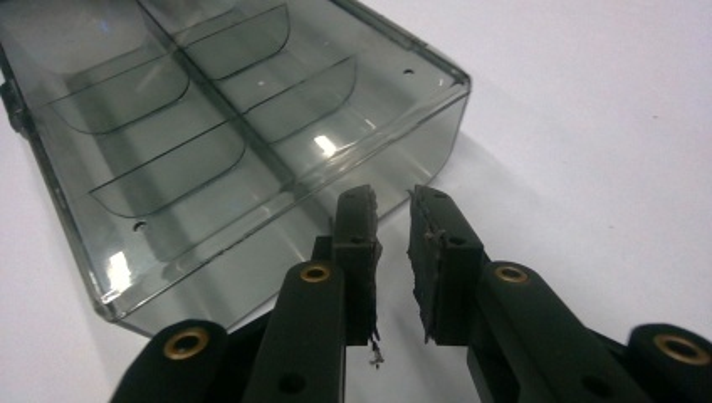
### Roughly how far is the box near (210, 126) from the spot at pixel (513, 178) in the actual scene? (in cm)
Best guess: 14.4 cm.

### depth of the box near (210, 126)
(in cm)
Maybe 18.0 cm.

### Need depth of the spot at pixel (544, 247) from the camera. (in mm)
140 mm.

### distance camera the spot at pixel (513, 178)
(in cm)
I'd estimate 15.9 cm.

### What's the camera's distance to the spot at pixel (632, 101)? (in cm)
Maybe 18.3 cm.

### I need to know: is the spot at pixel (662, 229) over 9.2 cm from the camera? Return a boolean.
True

